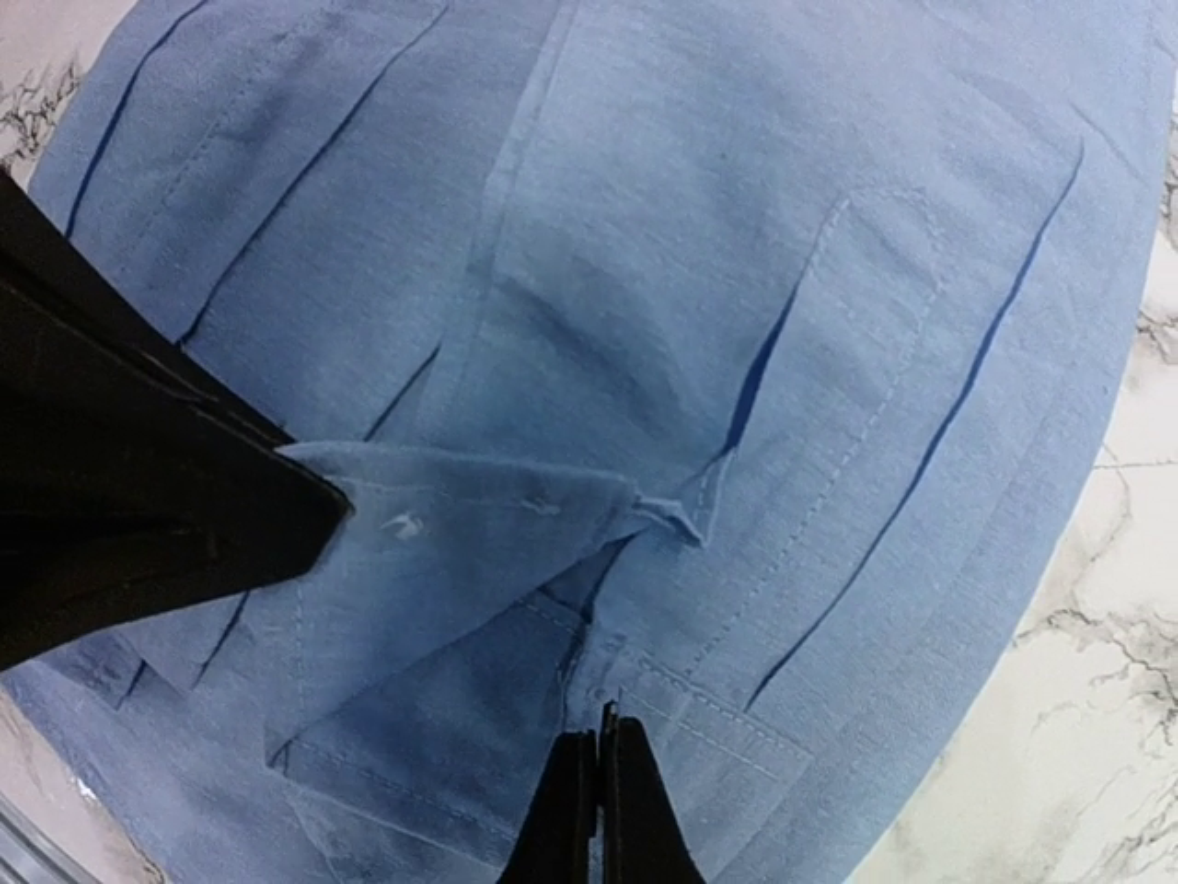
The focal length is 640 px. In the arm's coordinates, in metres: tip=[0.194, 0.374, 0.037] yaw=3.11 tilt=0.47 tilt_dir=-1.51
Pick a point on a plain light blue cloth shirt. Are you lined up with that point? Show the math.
Plain light blue cloth shirt: pixel (692, 330)
Where the gripper would land: (584, 725)
Error right in the picture ~ 0.020 m
Error up in the picture ~ 0.071 m
Picture right, in the arm's axes = (cos(yaw), sin(yaw)) = (cos(3.11), sin(3.11)) = (-1.000, 0.032)
Picture up, in the arm's axes = (-sin(yaw), cos(yaw)) = (-0.032, -1.000)
Move = error right * picture right + error up * picture up = 0.020 * (-1.000, 0.032) + 0.071 * (-0.032, -1.000) = (-0.022, -0.070) m
Goal = tip + move = (0.194, 0.374) + (-0.022, -0.070) = (0.172, 0.304) m
Distance to move = sqrt((-0.022)**2 + (-0.070)**2) = 0.073 m
Lined up (within 0.02 m)? 0.073 >= 0.02, so no
